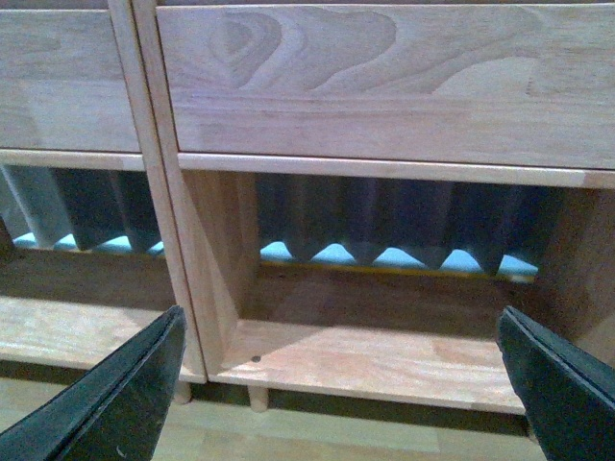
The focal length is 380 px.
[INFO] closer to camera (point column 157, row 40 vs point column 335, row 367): Point column 157, row 40
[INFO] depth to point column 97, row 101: 386 mm
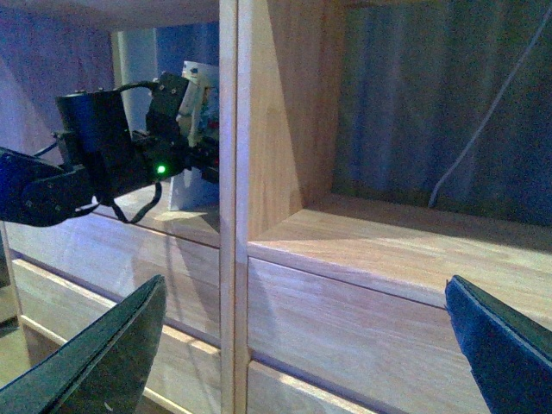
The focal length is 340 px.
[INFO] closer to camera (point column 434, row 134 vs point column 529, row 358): Point column 529, row 358
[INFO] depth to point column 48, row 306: 684 mm
